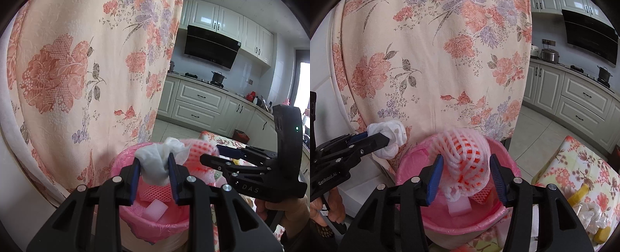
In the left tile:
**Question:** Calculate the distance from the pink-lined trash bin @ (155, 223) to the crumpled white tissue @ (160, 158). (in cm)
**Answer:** 12.8 centimetres

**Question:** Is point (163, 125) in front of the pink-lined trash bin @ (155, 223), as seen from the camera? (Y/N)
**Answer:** N

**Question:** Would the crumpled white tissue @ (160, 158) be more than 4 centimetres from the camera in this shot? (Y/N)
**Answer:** Y

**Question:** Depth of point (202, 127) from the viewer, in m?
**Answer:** 1.810 metres

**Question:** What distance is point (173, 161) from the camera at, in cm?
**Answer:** 10.2 centimetres

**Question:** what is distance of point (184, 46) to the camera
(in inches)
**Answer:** 69.3 inches

